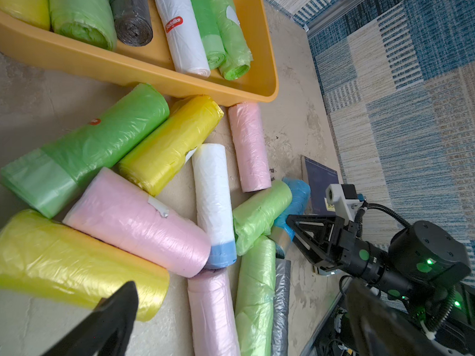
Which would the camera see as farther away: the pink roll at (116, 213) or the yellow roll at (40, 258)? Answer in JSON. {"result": "pink roll"}
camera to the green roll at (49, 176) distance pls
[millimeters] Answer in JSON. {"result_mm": 157}
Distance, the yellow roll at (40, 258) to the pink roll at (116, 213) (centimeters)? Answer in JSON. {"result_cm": 5.1}
